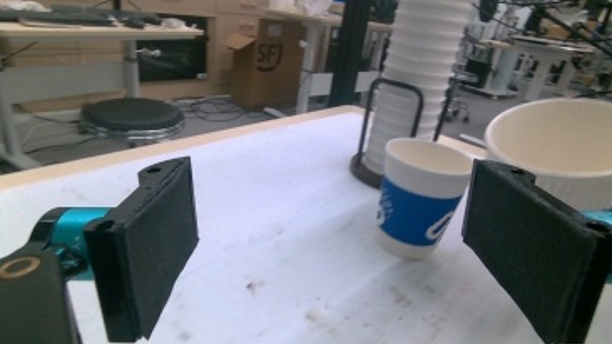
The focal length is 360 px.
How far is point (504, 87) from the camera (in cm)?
447.3
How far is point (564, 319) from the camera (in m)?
0.067
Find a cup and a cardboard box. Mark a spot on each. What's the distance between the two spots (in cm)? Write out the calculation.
Cup: at (422, 181), depth ≈ 28.8 cm
Cardboard box: at (266, 65), depth ≈ 273.1 cm
Gap in the image plane ≈ 89.2 cm
Depth gap = 273.1 - 28.8 = 244.3 cm
Distance = sqrt(gap in the image plane^2 + depth gap^2) = sqrt(89.2^2 + 244.3^2) = 260.1 cm
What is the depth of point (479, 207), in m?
0.098
